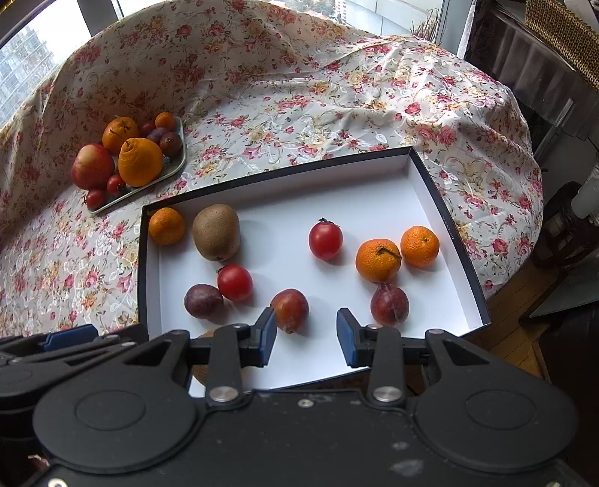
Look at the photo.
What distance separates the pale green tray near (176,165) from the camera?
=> 364mm.
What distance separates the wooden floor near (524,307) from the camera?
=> 631mm.
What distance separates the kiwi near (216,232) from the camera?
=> 261mm.
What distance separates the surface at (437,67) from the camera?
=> 375mm.
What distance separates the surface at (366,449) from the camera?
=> 40mm.
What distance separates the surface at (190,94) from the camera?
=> 396mm.
